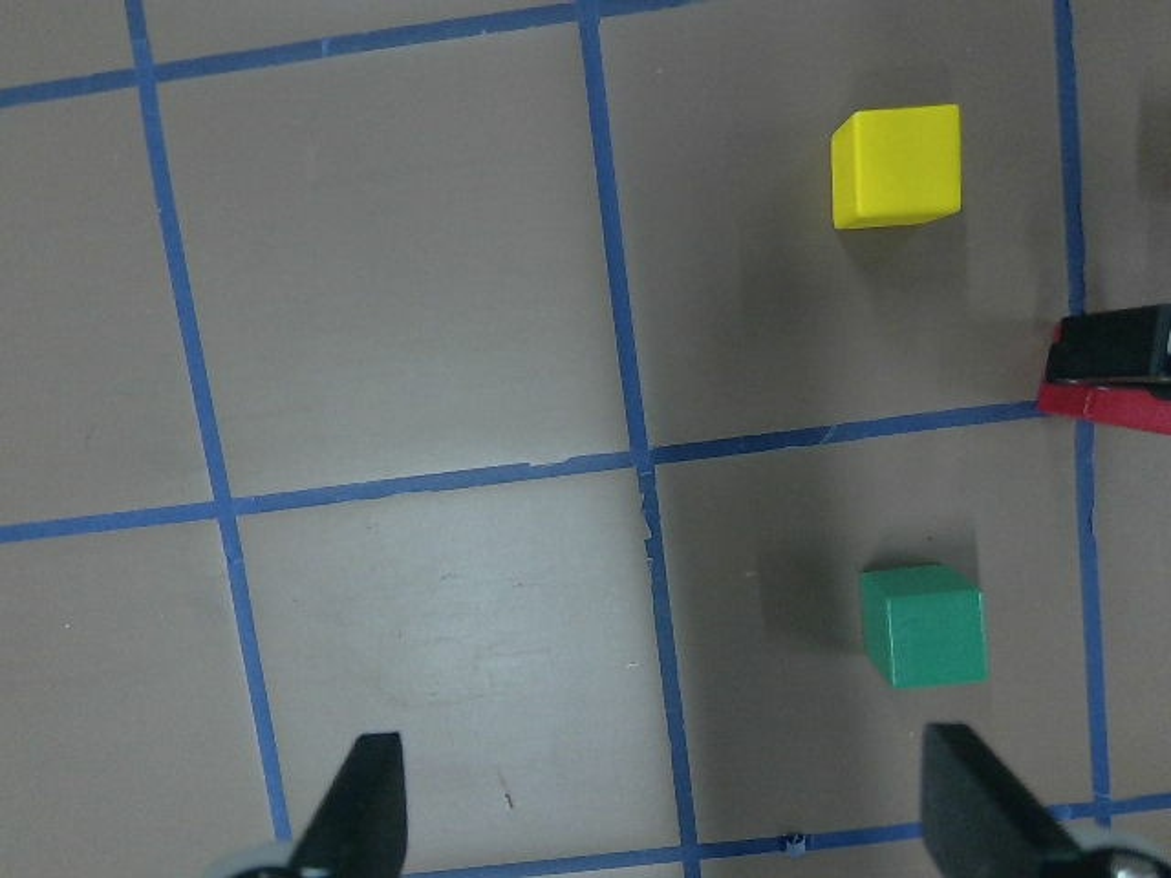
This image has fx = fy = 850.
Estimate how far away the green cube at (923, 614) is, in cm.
45.7
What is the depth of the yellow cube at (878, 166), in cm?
39.8
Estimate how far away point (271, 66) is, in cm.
45.1
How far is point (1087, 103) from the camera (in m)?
0.440
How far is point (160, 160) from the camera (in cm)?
45.9
